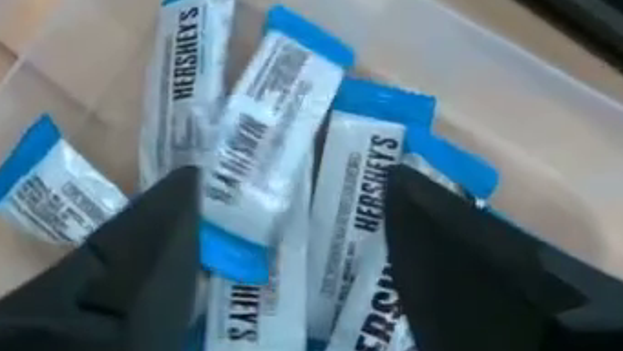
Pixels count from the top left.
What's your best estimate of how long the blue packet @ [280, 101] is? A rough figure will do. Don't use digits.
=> Eighty-five millimetres.
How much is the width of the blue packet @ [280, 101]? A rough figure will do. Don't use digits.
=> Twenty-seven millimetres.
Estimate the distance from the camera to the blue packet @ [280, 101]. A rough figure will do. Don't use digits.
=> One hundred eighty-three millimetres.
